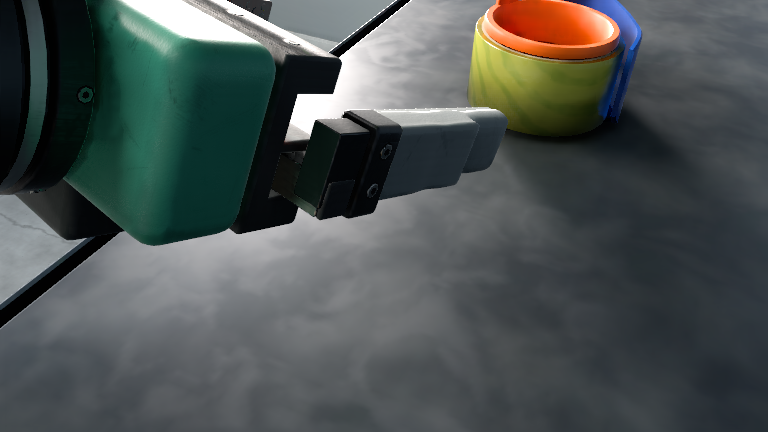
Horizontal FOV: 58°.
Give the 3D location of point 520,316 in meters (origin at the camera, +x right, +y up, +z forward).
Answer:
(0.056, -0.041, 0.282)

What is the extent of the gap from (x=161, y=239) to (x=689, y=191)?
11.77 inches

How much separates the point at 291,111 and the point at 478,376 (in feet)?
0.45

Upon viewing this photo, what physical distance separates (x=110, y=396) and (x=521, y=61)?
261 mm

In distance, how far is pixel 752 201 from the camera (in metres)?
0.36

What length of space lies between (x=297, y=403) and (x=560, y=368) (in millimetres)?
99

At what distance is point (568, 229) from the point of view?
0.33 meters

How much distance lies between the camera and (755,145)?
0.41 metres

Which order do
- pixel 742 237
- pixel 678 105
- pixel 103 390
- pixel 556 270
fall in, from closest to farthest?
pixel 103 390 → pixel 556 270 → pixel 742 237 → pixel 678 105

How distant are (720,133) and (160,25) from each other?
0.37 metres

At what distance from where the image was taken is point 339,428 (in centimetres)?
23.5

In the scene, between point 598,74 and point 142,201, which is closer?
point 142,201

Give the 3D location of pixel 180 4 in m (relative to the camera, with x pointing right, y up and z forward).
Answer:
(-0.047, 0.049, 0.159)

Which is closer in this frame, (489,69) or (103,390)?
(103,390)

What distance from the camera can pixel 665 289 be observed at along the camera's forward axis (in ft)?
0.98

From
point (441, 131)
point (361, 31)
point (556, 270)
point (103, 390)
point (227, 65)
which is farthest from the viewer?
point (361, 31)

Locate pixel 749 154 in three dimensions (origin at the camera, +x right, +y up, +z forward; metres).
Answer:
(0.210, 0.035, 0.397)

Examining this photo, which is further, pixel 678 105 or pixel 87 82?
pixel 678 105

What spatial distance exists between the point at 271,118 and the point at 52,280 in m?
0.18

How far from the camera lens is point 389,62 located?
0.47 m

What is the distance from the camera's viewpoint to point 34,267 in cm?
203.7

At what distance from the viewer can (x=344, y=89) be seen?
436 mm

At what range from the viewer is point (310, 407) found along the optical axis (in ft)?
0.79
